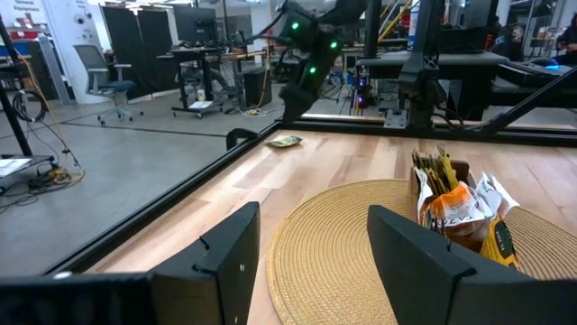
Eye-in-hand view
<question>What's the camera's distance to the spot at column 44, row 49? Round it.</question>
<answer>Roughly 3.70 m from the viewpoint.</answer>
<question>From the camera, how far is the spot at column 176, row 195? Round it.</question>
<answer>It's 0.46 m away.</answer>
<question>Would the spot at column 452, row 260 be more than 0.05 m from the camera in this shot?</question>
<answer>Yes</answer>
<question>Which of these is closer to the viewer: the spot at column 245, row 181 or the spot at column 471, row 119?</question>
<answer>Closer: the spot at column 245, row 181</answer>
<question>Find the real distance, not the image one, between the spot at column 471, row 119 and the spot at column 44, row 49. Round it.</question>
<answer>4.84 m or so.</answer>
